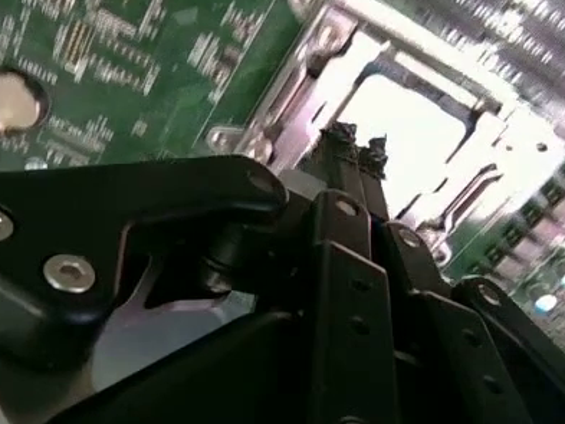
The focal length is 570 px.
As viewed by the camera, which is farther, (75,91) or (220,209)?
(75,91)

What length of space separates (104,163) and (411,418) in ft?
0.515

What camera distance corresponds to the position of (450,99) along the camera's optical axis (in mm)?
179

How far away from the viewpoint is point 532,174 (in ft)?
0.642

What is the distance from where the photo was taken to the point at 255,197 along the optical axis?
0.366 ft

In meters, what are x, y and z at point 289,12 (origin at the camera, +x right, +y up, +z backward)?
(0.002, 0.060, -0.172)

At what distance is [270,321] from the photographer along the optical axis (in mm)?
86

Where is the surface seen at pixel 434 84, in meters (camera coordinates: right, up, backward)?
(0.048, 0.040, -0.177)

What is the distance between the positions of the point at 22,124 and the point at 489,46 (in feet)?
0.503

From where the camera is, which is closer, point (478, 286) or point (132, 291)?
point (132, 291)

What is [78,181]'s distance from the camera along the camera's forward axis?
0.089 m

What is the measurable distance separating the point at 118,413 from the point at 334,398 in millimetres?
24

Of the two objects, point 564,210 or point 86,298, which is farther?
point 564,210

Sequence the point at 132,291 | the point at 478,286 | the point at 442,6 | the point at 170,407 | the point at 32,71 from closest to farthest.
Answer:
the point at 170,407
the point at 132,291
the point at 478,286
the point at 442,6
the point at 32,71

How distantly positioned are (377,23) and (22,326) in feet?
0.447

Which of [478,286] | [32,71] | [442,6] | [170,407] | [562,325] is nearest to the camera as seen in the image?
[170,407]

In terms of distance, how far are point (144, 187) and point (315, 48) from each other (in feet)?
0.310

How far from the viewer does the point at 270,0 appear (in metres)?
0.171

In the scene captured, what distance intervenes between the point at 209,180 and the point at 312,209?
0.024 meters

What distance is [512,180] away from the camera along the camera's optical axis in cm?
19.7

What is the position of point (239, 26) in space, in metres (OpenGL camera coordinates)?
(-0.013, 0.057, -0.175)

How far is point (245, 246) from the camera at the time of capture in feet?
0.368

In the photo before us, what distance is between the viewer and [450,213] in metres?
0.202
